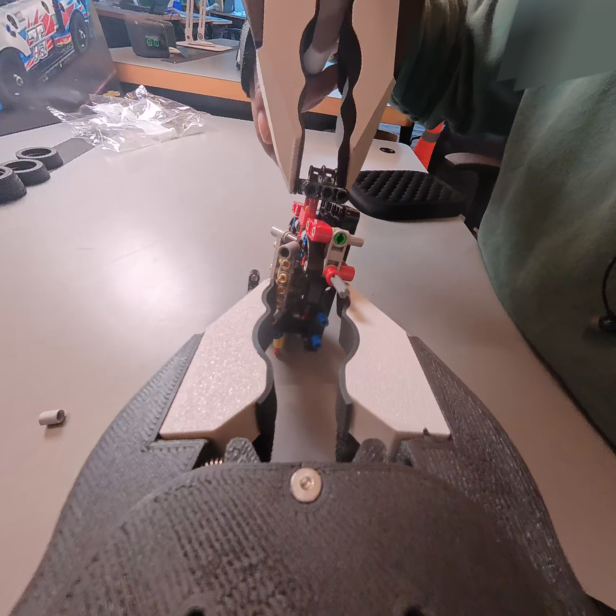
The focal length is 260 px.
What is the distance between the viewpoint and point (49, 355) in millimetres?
173

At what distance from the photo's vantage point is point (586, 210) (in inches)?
7.49

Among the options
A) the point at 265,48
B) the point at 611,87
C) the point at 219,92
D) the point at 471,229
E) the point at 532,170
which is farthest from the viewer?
the point at 471,229

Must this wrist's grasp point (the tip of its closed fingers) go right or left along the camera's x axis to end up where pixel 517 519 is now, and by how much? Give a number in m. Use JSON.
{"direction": "right", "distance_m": 0.040}

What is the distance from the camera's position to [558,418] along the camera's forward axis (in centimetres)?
18.6

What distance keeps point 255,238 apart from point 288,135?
16.8 centimetres

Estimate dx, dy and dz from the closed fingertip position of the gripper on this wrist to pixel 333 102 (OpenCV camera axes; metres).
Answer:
(0.055, -0.436, 0.412)

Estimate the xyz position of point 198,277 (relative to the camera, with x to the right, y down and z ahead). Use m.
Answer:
(-0.101, -0.028, 0.239)

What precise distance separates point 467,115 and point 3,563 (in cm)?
52.2

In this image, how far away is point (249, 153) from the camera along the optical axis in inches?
18.14

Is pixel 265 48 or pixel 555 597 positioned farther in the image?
pixel 265 48

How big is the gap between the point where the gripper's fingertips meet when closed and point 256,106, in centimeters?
11.6

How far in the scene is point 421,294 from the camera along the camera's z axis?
0.260 meters

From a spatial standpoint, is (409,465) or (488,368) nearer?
(409,465)

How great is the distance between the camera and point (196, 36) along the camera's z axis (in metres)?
0.980

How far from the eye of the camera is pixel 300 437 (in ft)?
0.518

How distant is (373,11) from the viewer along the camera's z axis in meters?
0.130

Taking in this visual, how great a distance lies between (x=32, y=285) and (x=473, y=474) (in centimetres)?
30.7

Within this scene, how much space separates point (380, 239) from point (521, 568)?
0.313 metres

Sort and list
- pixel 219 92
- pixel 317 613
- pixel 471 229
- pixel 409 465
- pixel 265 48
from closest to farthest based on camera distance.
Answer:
pixel 317 613 → pixel 409 465 → pixel 265 48 → pixel 219 92 → pixel 471 229

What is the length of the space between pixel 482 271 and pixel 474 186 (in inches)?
28.54

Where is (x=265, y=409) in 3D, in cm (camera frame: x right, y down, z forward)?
(-1.2, 2.8, 7.2)

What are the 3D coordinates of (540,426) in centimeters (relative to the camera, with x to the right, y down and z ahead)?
(16.2, 8.3, 18.0)

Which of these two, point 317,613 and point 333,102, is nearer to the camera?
point 317,613

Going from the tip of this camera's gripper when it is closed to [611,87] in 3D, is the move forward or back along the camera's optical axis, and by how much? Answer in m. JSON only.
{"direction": "forward", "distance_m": 0.027}

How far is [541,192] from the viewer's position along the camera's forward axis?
0.745ft

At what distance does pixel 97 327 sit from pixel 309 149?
48.1cm
